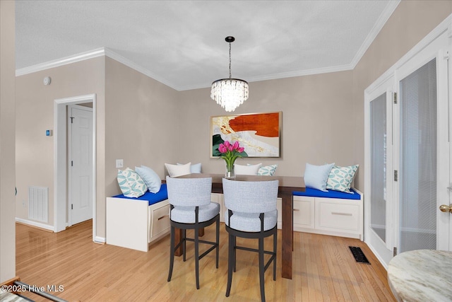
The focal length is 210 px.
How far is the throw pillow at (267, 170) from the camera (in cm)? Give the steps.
Edge pixels: (258, 170), (276, 170)
Real span: about 31.9 cm
Apparent span = 276 - 258 = 18 px
Depth = focal length * real span / apparent span = 210 * 31.9 / 18 = 372.2 cm
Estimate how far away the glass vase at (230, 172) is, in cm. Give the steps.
Edge pixels: (233, 163), (233, 178)
Real span: about 17.6 cm
Apparent span = 178 - 163 = 15 px
Depth = focal length * real span / apparent span = 210 * 17.6 / 15 = 246.4 cm
